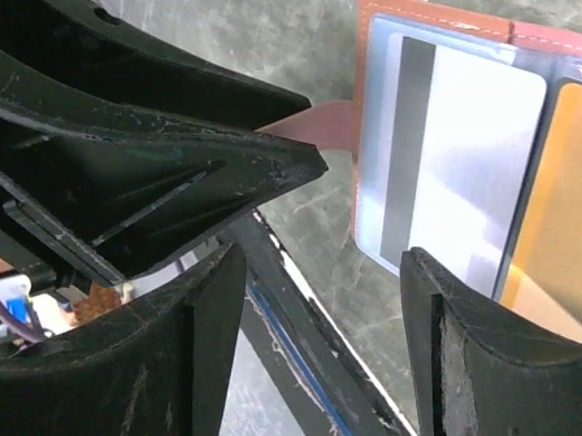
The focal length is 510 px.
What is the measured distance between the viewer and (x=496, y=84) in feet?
0.438

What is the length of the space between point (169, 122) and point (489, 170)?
0.316ft

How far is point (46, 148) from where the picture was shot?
6.10 inches

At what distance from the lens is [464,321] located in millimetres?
84

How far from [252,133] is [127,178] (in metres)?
0.042

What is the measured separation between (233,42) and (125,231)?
14.8cm

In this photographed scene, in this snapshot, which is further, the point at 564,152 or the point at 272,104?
the point at 272,104

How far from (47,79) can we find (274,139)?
68mm

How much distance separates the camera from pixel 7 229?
0.162 metres

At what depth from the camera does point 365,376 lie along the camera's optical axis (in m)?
0.263

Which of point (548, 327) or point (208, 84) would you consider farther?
point (208, 84)

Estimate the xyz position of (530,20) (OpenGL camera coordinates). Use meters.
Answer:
(0.064, 0.053, -0.129)

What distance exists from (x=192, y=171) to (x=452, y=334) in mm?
113

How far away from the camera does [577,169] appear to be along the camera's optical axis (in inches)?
4.71

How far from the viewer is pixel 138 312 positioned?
0.098m

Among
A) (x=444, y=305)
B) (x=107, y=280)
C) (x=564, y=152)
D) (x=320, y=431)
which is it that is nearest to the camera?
(x=444, y=305)

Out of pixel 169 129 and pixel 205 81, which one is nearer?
pixel 169 129

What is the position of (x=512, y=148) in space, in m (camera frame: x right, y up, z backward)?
(0.061, 0.019, -0.134)

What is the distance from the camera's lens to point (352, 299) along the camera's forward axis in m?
0.254

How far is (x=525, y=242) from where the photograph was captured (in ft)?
0.459

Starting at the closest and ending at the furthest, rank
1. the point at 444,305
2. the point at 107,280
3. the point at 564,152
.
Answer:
the point at 444,305, the point at 564,152, the point at 107,280

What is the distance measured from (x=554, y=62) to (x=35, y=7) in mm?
151

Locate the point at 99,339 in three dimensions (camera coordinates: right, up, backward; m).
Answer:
(-0.030, -0.019, -0.084)
